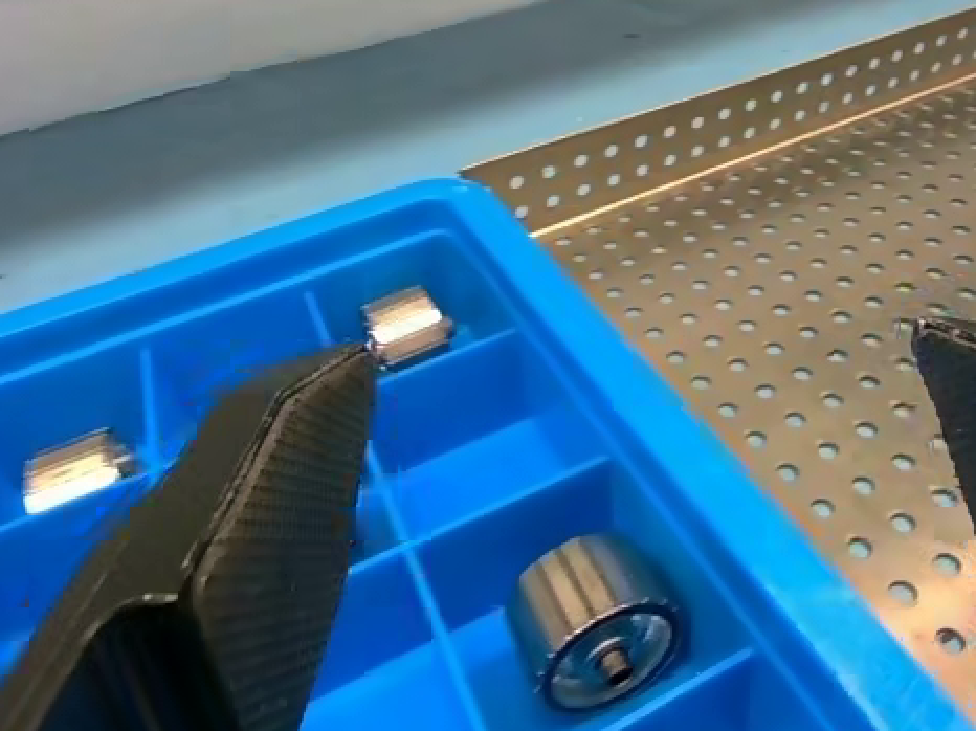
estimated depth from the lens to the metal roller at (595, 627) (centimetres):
16.2
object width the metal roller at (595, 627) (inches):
1.3
